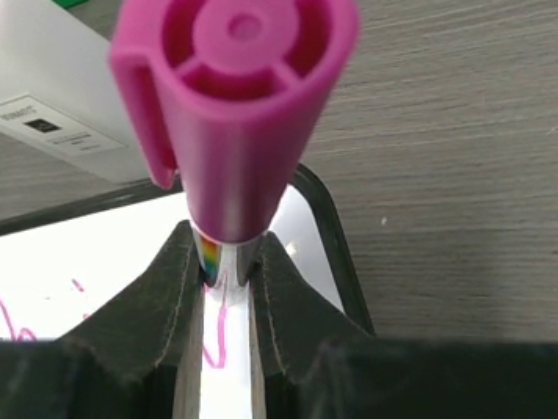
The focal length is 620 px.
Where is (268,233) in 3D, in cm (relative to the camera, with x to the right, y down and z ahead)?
(-0.2, 0.5, 13.5)

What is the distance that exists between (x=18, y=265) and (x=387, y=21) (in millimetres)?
232

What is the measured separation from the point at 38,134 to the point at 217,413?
18.9cm

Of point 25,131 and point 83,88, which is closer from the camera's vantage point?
point 83,88

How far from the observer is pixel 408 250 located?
11.78 inches

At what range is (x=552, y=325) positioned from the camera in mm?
261

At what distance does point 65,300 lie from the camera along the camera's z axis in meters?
0.223

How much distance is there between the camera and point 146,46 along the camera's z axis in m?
0.052

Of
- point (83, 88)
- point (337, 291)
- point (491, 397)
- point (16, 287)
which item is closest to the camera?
point (491, 397)

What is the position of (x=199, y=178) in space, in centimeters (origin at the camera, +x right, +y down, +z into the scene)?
(-0.9, -0.3, 6.5)

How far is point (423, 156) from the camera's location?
1.013ft

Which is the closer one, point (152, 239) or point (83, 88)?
point (152, 239)

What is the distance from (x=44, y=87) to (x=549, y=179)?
0.232 m

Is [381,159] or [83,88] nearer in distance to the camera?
[83,88]

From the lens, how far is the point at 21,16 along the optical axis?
25.9 cm

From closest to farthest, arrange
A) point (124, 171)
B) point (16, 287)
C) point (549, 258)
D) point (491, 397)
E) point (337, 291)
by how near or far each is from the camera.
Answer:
point (491, 397)
point (337, 291)
point (16, 287)
point (549, 258)
point (124, 171)

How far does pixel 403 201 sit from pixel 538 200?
0.061m

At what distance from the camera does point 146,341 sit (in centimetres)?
7.9

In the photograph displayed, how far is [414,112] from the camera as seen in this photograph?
1.042ft

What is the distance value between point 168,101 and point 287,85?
0.011 m

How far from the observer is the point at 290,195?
17.7cm

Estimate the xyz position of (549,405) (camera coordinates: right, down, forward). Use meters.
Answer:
(0.014, 0.010, 0.035)

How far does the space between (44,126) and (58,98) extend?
1.33 inches
